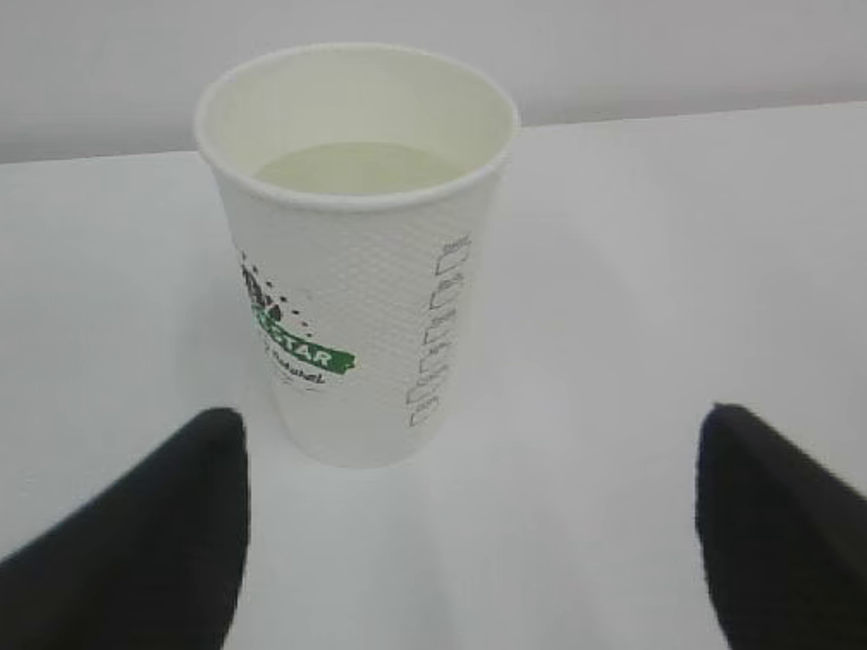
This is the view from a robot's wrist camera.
Would lining up on the paper cup mean heading right? no
How far past the fingertips, in the pointing direction, is the paper cup? [centimeters] Tell me briefly. 9.1 cm from the fingertips.
